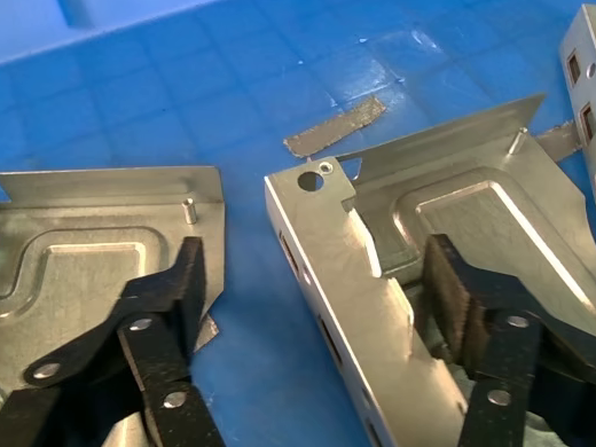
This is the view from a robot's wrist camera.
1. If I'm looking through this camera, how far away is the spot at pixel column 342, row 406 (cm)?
18 cm from the camera.
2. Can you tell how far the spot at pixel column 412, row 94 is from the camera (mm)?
I'd estimate 271 mm.
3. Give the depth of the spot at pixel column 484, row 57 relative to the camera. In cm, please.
Roughly 29 cm.
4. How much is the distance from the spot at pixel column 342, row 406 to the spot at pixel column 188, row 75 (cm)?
I'd say 20 cm.
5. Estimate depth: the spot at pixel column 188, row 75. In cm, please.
28 cm, roughly.
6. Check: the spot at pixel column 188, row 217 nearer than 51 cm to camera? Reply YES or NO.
YES
